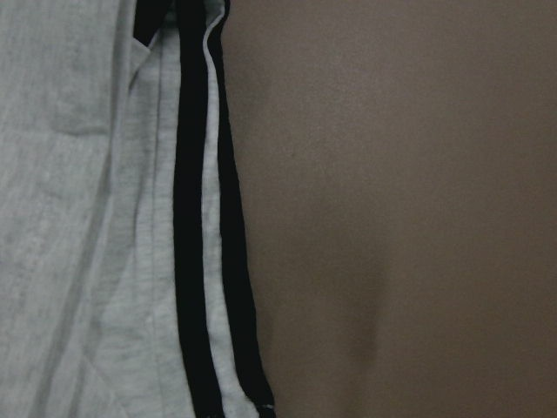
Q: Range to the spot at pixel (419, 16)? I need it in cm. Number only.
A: 21.0
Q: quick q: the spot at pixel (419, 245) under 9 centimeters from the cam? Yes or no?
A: No.
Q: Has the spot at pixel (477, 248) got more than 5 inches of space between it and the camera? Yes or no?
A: Yes.
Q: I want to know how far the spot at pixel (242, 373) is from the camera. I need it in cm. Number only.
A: 16.3
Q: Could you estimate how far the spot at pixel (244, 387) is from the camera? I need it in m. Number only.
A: 0.163
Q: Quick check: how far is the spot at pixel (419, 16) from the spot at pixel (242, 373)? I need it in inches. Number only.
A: 7.7
